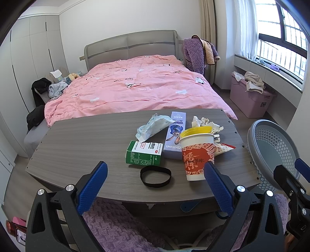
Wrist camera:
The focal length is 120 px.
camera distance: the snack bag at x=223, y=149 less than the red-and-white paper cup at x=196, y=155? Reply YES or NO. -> NO
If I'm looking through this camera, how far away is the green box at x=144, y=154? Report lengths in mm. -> 254 mm
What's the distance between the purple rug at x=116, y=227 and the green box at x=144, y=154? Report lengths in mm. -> 246 mm
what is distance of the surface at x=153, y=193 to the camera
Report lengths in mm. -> 214 mm
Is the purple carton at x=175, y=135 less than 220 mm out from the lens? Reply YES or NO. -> NO
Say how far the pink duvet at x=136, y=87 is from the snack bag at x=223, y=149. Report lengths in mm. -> 741 mm
